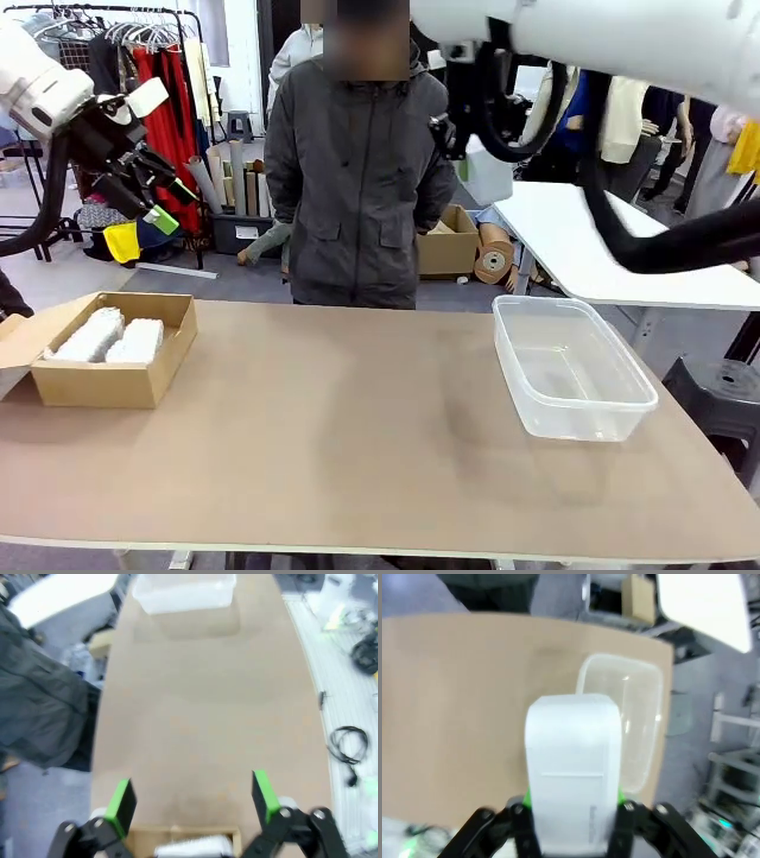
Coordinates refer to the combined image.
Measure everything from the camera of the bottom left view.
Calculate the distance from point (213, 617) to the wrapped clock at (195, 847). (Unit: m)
0.628 metres
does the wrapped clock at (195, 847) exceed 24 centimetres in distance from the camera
yes
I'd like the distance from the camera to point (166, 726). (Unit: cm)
52.9 centimetres
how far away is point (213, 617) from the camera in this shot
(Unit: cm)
62.7 centimetres
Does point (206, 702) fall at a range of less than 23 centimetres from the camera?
no
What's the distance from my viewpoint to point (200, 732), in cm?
51.0 centimetres
